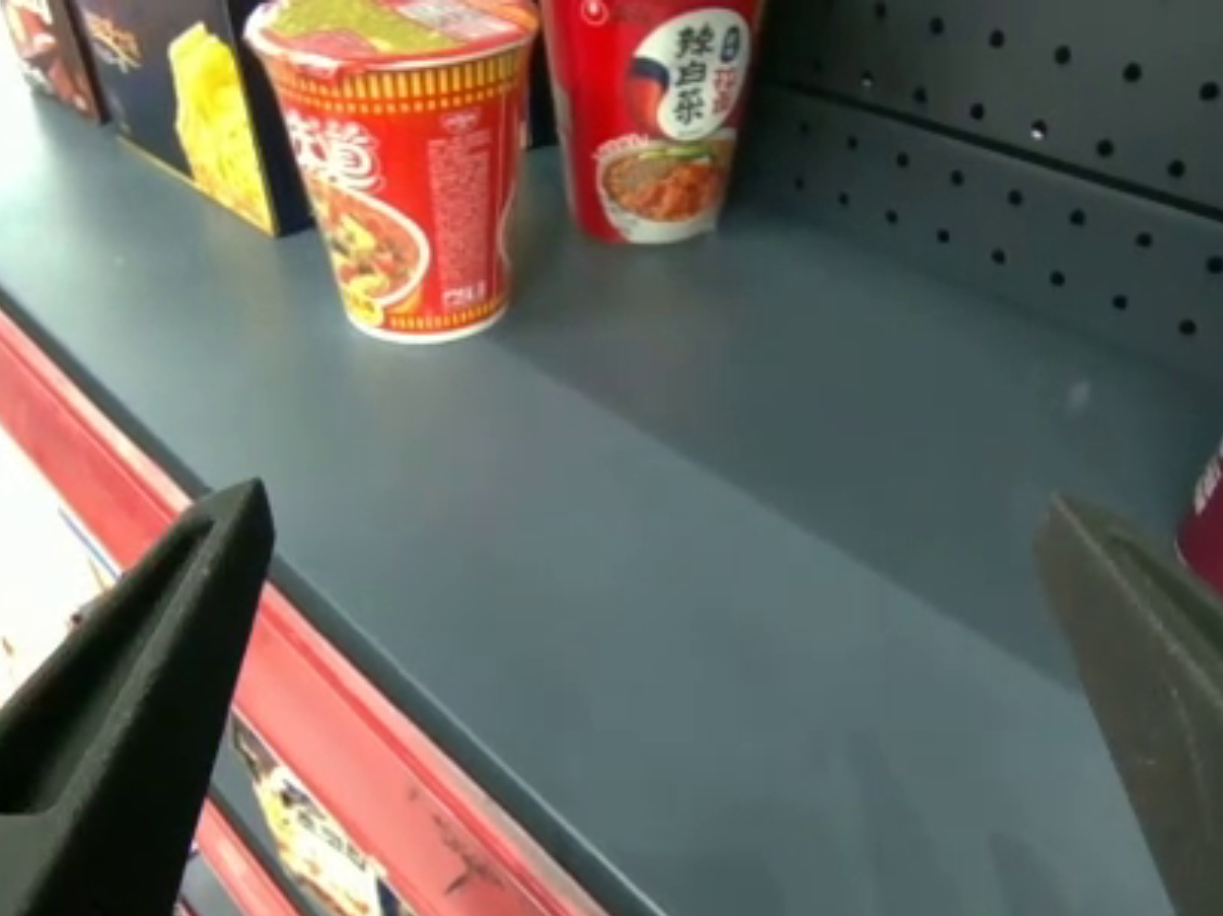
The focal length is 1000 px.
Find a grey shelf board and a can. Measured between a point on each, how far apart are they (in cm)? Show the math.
Grey shelf board: pixel (658, 512), depth ≈ 32.8 cm
Can: pixel (649, 59), depth ≈ 40.6 cm
Offset in the image plane ≈ 18.8 cm
Depth offset = 40.6 − 32.8 = 7.8 cm
Total distance = √(offset in the image plane² + depth offset²) = √(18.8² + 7.8²) = 20.4 cm
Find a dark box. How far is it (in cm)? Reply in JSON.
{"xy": [184, 80], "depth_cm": 44.3}
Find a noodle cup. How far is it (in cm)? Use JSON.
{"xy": [393, 74], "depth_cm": 32.4}
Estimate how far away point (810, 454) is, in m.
0.342
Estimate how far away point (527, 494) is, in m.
0.336
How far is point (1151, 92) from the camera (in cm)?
35.6
